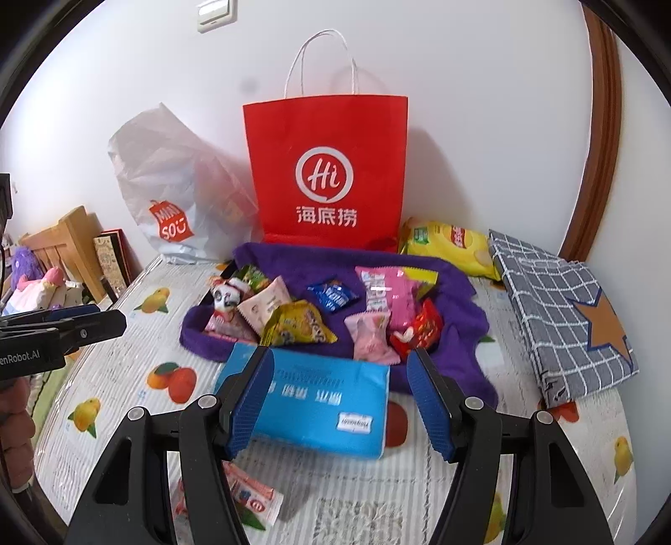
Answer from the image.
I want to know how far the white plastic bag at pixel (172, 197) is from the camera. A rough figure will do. About 33 cm.
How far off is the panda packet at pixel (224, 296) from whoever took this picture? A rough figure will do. About 28 cm.
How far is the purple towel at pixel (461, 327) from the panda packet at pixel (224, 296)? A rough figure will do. About 28 cm.
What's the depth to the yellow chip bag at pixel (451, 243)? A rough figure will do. About 41 cm.
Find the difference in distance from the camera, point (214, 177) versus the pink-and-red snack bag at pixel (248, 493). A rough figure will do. About 21 cm.
